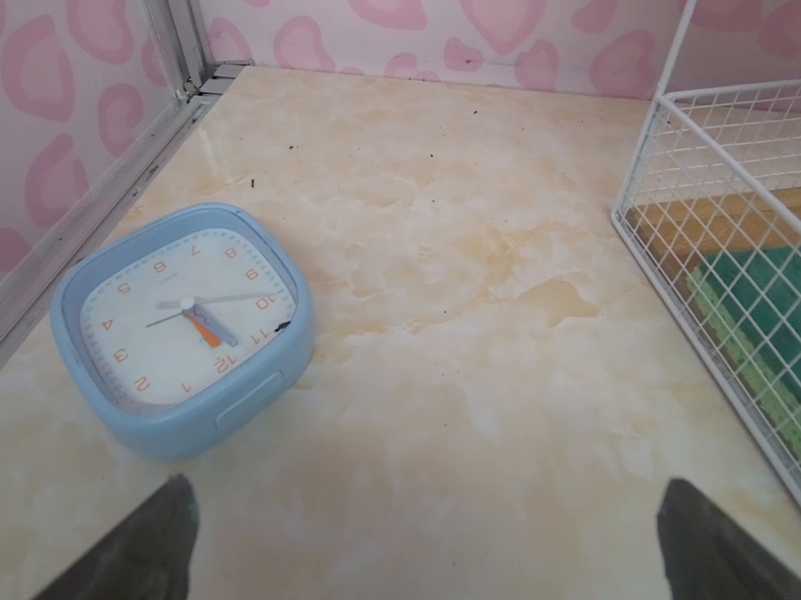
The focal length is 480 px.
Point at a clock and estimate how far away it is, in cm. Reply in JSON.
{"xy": [181, 313], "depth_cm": 19.9}
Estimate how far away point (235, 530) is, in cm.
17.7
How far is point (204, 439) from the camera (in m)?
0.188
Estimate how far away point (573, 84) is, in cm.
44.8
